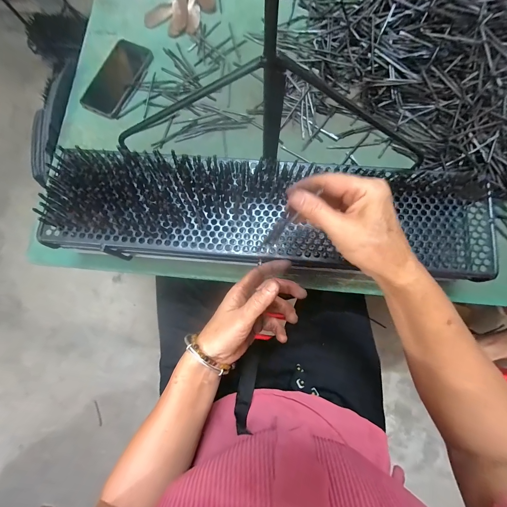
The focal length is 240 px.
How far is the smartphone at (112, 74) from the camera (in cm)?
46.6
